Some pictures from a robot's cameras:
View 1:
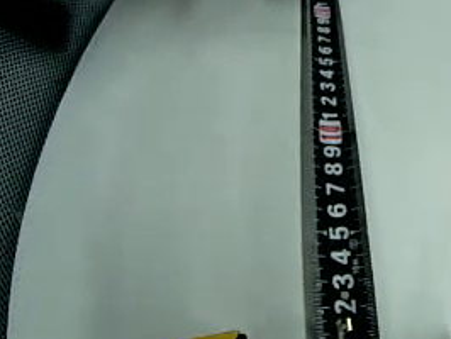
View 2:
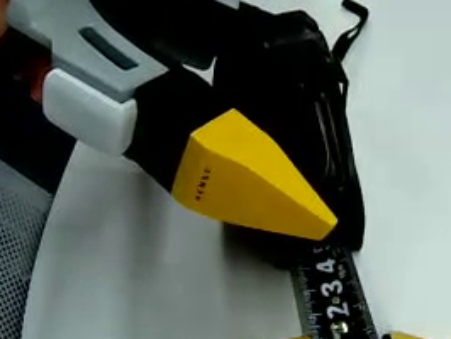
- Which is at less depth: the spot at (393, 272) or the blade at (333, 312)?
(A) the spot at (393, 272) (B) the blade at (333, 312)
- B
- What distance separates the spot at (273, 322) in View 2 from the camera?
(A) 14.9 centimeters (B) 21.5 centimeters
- A
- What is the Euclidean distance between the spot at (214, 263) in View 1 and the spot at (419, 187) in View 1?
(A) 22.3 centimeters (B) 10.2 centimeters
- B
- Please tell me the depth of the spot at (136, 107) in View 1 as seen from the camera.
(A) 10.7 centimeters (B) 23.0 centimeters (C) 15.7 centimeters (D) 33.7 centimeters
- B
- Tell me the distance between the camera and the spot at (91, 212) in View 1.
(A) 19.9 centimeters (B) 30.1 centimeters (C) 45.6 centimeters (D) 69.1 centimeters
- A
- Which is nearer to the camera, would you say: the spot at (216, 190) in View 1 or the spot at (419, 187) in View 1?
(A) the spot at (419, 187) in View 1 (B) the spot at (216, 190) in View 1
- A
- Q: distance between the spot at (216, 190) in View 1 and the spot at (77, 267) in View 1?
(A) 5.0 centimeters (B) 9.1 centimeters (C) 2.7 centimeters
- B
